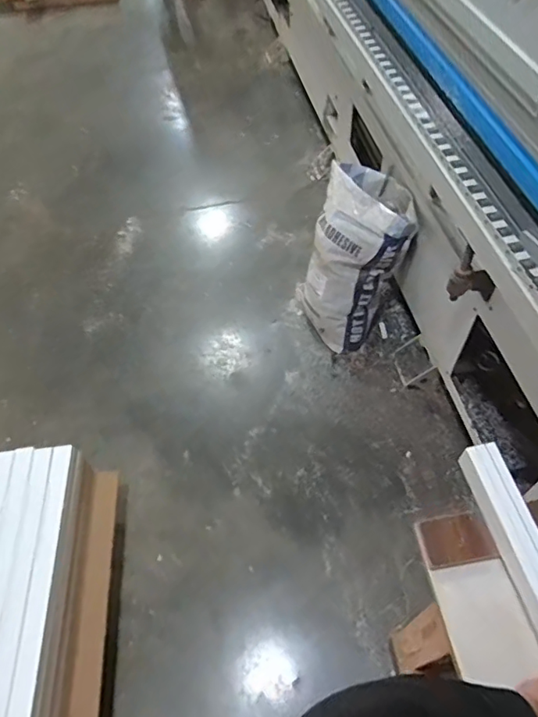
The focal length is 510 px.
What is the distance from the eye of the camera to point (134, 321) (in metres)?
1.973

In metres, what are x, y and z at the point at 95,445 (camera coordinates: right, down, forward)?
(-0.544, 0.273, 1.648)

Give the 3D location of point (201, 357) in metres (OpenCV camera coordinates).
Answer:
(-0.251, -0.005, 1.937)

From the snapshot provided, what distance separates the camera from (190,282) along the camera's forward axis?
212.8 centimetres

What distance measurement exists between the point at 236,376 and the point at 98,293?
64.3 centimetres

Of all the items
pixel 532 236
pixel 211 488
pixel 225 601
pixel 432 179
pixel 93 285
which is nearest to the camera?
pixel 532 236

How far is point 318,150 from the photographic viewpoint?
2477 millimetres

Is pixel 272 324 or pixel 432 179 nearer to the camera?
pixel 432 179

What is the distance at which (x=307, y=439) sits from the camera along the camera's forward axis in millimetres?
1743

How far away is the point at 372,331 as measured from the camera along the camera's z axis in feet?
6.406

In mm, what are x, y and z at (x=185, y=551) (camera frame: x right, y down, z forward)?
(-246, 567, 1553)

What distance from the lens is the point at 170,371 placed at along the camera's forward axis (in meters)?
1.875

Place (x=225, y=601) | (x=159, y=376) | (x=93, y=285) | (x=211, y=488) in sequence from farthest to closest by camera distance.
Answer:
(x=93, y=285) → (x=159, y=376) → (x=211, y=488) → (x=225, y=601)

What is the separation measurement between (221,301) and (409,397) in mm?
823

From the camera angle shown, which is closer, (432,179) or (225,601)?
(432,179)

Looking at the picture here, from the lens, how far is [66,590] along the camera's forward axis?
1263 mm

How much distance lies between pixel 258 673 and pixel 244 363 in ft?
3.195

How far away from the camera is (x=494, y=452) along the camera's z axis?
0.794m

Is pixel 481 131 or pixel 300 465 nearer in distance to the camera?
pixel 481 131

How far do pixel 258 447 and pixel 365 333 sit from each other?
0.567m

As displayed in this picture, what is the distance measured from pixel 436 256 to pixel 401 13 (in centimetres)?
70.6

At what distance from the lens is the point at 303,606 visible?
4.860 ft

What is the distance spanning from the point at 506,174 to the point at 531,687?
3.247 feet
